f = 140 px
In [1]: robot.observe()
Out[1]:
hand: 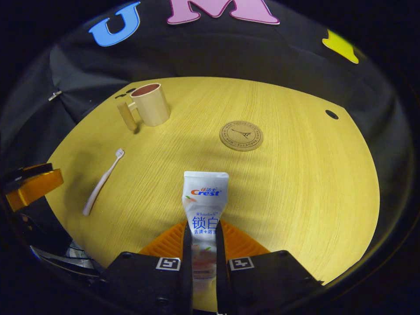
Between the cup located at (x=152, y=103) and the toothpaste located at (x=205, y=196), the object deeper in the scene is the cup.
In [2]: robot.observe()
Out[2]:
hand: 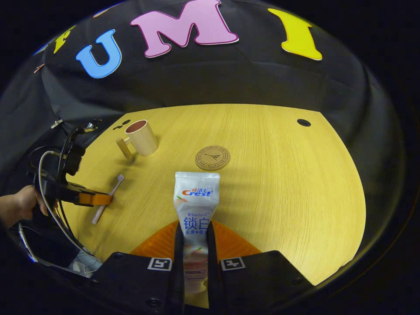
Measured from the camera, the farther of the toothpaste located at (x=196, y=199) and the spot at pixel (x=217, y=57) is the spot at pixel (x=217, y=57).
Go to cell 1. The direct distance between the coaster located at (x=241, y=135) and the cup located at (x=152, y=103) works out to 20.6cm.
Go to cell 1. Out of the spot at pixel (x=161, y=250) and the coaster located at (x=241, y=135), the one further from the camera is the coaster located at (x=241, y=135).
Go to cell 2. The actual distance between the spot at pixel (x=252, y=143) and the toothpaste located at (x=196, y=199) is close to 30.5cm.
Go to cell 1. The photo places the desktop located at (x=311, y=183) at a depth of 20.5cm.
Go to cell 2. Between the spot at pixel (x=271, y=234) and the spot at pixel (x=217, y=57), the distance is 60.0cm.
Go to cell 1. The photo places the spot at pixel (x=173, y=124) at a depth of 31.8cm.
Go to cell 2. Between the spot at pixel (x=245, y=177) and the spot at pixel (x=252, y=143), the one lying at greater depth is the spot at pixel (x=252, y=143).
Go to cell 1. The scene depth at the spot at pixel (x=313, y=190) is 19.6cm.
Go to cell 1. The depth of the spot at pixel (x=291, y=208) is 18.3cm.
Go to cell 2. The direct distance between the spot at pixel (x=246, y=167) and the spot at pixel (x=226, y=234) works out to 23.5cm.
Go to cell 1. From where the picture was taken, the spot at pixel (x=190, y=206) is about 12.4cm away.
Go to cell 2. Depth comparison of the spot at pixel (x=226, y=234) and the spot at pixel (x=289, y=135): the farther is the spot at pixel (x=289, y=135).
